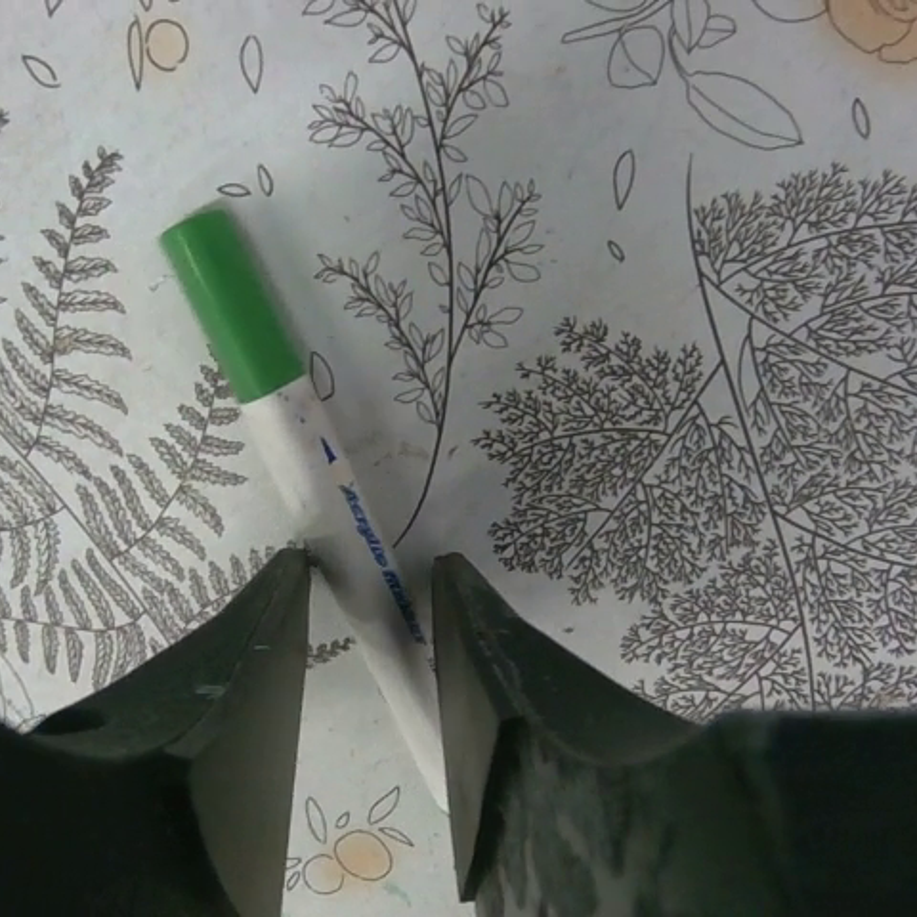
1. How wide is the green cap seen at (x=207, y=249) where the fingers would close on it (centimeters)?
1.2
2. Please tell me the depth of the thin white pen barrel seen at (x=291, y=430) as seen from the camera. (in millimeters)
140
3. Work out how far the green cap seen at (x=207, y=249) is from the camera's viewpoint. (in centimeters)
13.4
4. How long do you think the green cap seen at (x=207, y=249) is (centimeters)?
3.1
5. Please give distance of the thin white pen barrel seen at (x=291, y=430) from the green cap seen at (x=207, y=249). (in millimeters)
33
